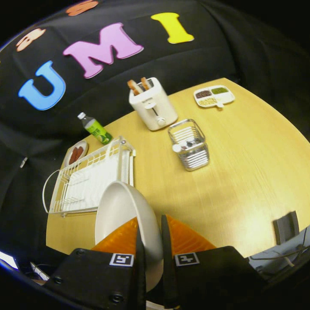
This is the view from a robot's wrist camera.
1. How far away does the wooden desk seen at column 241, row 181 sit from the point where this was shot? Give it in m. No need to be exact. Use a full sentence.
The camera is separated from the wooden desk seen at column 241, row 181 by 0.27 m.
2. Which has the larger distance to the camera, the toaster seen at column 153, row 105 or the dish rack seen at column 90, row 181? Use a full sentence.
As for the toaster seen at column 153, row 105 and the dish rack seen at column 90, row 181, the farther away is the dish rack.
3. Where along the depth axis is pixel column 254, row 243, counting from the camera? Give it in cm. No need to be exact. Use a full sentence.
Pixel column 254, row 243 has a depth from the camera of 16 cm.
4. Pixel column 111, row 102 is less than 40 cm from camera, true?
no
